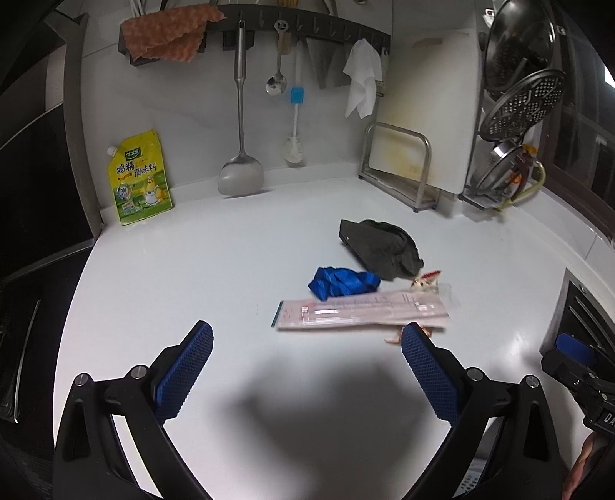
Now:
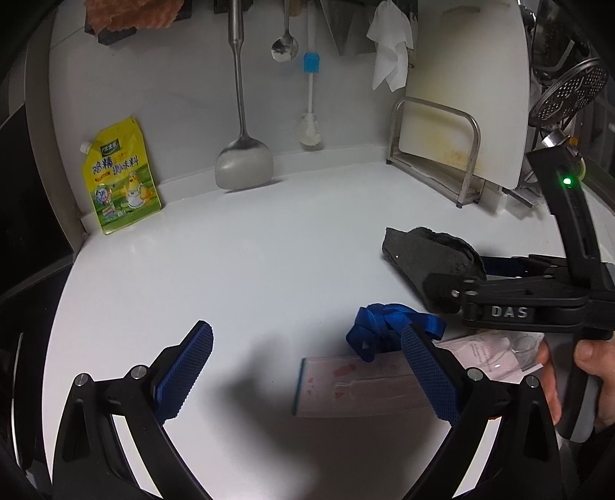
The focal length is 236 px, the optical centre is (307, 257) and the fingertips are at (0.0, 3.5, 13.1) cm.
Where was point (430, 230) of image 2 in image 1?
[374, 221]
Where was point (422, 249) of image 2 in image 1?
[365, 231]
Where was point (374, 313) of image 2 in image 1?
[328, 271]
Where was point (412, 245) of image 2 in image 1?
[358, 230]
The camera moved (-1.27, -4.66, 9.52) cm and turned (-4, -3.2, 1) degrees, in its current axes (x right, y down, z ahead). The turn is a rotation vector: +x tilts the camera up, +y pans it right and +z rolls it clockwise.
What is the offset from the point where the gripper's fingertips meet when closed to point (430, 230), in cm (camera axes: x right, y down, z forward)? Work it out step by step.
Same point in image 1: (374, 221)
Lens distortion: too large to triangulate
Depth ≈ 21.0 cm
Right of the camera ≈ 12.1 cm
Down from the camera ≈ -2.6 cm
Offset = (right, down, depth) − fingertips = (12.1, -2.6, 21.0) − (0.0, 3.5, 13.1) = (12.1, -6.1, 7.9) cm
If I closed now, would that point be between the fingertips? no
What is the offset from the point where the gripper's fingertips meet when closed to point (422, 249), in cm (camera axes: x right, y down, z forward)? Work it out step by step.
Same point in image 1: (365, 231)
Lens distortion: too large to triangulate
Depth ≈ 19.5 cm
Right of the camera ≈ 10.4 cm
Down from the camera ≈ -0.7 cm
Offset = (right, down, depth) − fingertips = (10.4, -0.7, 19.5) − (0.0, 3.5, 13.1) = (10.4, -4.2, 6.4) cm
If I closed now, would that point be between the fingertips? no
